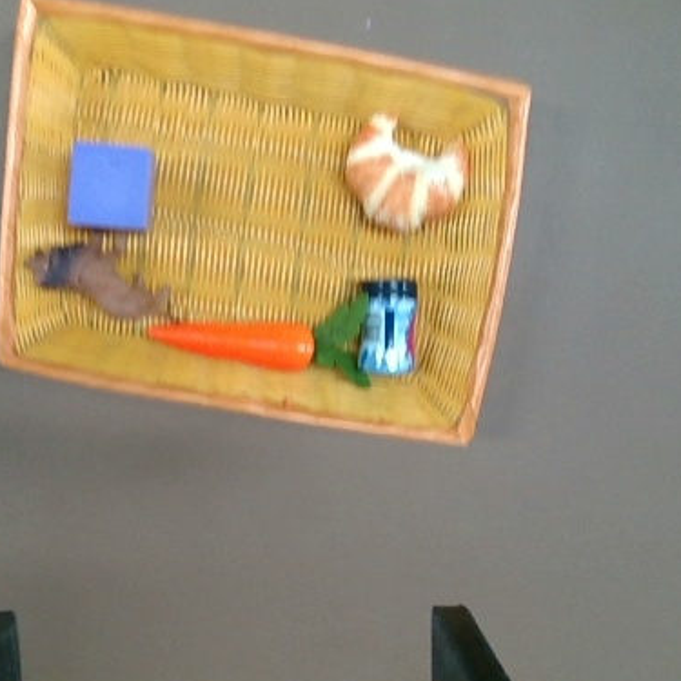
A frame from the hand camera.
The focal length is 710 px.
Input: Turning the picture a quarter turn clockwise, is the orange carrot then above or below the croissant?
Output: above
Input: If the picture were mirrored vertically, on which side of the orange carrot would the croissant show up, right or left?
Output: right
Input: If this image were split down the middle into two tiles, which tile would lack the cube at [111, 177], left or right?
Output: right
